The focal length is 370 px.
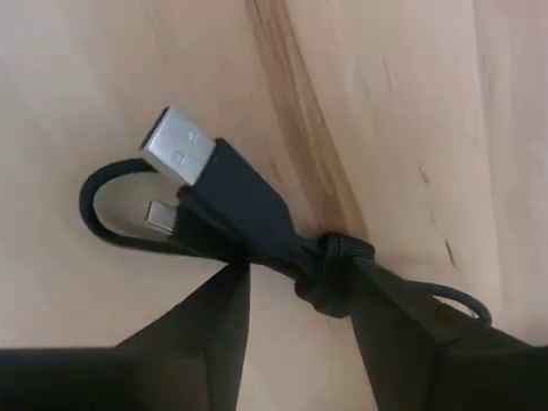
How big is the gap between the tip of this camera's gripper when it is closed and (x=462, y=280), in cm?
5.5

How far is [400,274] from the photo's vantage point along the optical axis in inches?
4.64

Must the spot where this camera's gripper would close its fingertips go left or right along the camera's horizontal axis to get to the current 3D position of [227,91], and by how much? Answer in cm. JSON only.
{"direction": "left", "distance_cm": 2.0}

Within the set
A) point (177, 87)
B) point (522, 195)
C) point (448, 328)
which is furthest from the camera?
point (522, 195)

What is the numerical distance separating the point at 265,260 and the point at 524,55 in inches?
3.34

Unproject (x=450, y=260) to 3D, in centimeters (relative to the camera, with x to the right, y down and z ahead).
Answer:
(5.6, 1.8, 11.8)

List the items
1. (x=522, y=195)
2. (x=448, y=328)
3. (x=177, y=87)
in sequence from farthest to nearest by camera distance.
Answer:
(x=522, y=195) > (x=177, y=87) > (x=448, y=328)

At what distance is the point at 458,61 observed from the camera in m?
0.094

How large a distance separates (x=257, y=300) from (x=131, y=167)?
56 mm

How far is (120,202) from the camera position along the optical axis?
9.8 cm

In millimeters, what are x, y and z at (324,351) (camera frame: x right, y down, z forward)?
(17, 50, 127)

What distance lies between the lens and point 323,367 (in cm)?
13.0

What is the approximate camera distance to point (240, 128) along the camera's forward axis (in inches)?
3.71

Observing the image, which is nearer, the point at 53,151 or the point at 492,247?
the point at 53,151

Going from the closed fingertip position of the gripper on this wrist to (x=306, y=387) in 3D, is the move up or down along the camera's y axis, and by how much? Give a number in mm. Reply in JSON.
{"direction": "down", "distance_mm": 46}

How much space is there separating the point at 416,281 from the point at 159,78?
97mm

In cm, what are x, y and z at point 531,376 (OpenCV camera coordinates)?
(3.0, 2.0, 4.3)

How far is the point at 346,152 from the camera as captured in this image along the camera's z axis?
0.328 ft

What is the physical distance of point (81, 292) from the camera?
107 mm

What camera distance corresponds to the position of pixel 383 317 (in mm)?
82

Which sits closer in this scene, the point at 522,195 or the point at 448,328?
the point at 448,328

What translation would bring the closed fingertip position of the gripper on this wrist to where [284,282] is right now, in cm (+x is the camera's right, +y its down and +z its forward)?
(-0.5, 0.4, 0.5)

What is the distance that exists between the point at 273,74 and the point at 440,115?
0.151ft

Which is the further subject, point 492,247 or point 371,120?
point 492,247

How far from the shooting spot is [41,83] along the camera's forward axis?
0.085 m

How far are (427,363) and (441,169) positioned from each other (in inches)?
2.34

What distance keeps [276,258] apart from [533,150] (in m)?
0.081
